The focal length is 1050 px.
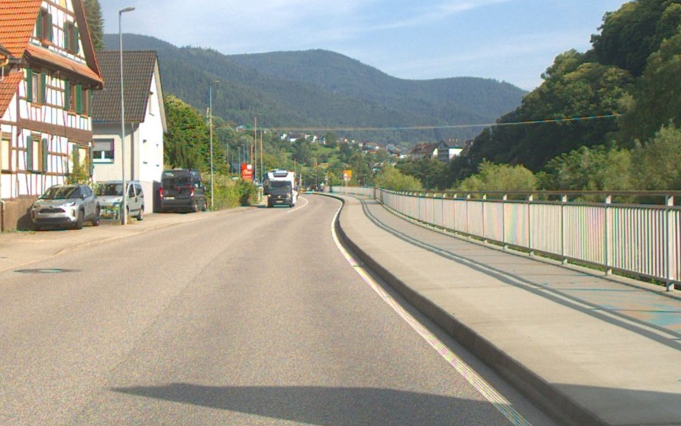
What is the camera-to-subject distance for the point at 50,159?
4084cm

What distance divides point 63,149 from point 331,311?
3110cm

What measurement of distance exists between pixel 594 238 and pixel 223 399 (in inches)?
391

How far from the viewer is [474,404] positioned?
7.75 meters

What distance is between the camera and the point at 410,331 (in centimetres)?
1169

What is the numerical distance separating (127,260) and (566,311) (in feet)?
43.7

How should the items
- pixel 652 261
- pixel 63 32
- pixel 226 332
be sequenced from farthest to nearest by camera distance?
pixel 63 32
pixel 652 261
pixel 226 332

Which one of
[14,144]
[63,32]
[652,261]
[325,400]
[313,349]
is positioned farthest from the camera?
[63,32]

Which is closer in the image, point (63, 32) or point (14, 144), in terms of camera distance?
point (14, 144)

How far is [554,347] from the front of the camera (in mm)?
9158

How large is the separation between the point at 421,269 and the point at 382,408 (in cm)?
1044

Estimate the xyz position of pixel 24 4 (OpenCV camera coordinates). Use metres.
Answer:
(-12.03, -7.54, 39.06)

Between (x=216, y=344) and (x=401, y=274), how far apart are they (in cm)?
729

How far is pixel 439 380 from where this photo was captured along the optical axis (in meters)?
8.81

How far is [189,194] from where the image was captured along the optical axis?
61.6 meters

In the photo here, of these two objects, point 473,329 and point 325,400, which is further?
point 473,329

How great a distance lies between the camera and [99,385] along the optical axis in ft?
27.2

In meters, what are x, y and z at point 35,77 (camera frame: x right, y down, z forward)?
(-11.66, -4.95, 39.37)

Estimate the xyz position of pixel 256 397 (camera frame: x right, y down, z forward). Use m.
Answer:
(-0.64, 1.34, 8.00)

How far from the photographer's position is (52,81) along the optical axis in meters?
41.1

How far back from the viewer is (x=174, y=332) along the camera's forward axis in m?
11.3

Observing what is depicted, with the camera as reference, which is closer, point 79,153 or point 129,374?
point 129,374

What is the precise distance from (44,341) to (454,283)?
6616mm
